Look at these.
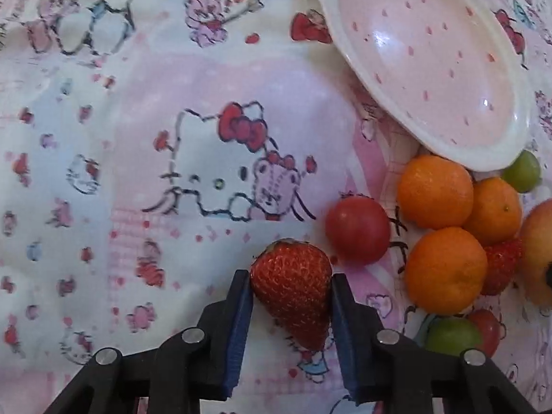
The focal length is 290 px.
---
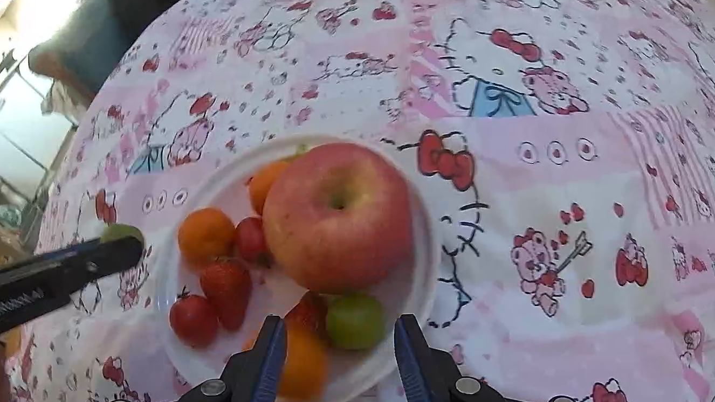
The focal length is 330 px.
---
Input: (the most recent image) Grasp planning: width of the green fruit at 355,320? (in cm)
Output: 3.3
